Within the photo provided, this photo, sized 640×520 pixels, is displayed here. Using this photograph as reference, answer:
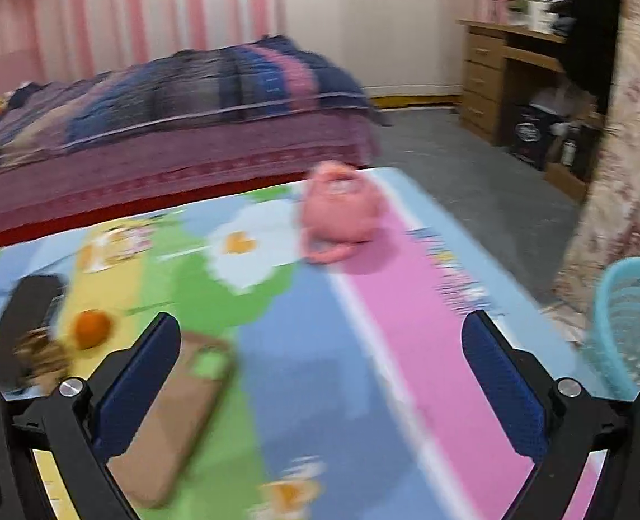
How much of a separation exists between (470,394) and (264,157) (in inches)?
37.72

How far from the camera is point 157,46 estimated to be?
7.249 feet

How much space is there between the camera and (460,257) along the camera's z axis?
0.334 m

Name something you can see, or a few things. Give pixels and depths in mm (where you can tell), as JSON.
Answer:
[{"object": "brown flat case", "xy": [174, 417], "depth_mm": 216}, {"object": "black remote", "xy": [20, 328]}, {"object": "colourful table mat", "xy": [375, 367], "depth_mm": 250}, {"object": "crumpled brown scrap", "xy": [40, 356], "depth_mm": 215}, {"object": "pink piggy bank", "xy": [342, 210], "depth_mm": 324}]

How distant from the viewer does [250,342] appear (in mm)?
273

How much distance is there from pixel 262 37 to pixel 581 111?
7.959 ft

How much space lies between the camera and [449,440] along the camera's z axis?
0.199 m

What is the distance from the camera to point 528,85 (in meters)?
1.553

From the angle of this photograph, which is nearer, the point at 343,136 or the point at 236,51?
the point at 343,136

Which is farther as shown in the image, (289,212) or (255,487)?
(289,212)

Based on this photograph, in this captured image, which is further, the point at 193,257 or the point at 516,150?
the point at 516,150

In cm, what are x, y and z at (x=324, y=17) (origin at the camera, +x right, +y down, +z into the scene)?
(3.0, -162.0, 191.1)

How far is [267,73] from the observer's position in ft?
3.204

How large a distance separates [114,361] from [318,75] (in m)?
1.089

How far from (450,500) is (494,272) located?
22.4 centimetres

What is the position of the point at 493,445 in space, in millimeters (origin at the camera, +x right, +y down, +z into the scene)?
(116, 130, 190)

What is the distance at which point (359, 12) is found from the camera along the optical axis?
1.929 m

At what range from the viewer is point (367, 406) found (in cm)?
22.6
